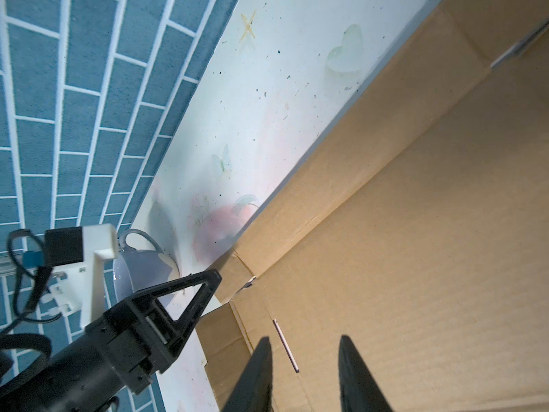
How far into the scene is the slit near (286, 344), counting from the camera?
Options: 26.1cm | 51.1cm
26.1cm
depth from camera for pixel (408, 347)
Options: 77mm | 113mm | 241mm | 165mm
165mm
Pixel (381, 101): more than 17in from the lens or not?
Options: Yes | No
No
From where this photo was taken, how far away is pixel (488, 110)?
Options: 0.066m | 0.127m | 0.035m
0.127m
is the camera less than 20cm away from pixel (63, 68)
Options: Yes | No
No
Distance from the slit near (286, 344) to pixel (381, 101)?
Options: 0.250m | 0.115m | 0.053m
0.250m
